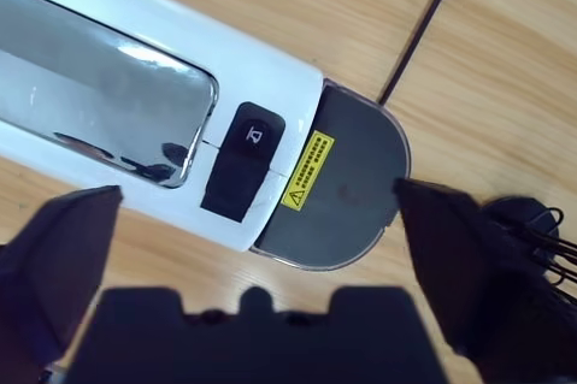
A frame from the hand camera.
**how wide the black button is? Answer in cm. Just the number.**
2.1

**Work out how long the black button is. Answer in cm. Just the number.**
4.8

